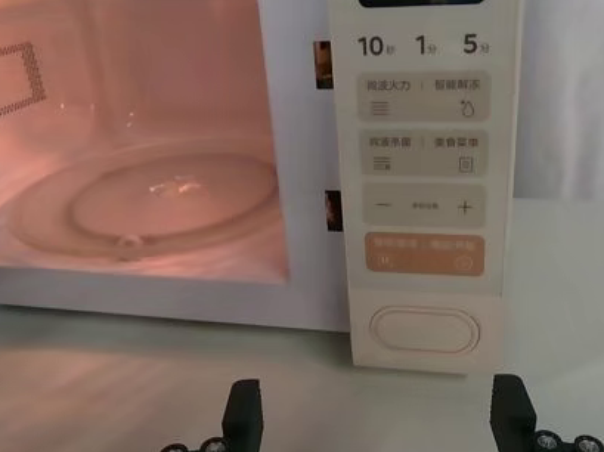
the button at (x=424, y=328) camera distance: 30.7 cm
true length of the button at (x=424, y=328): 5.7 cm
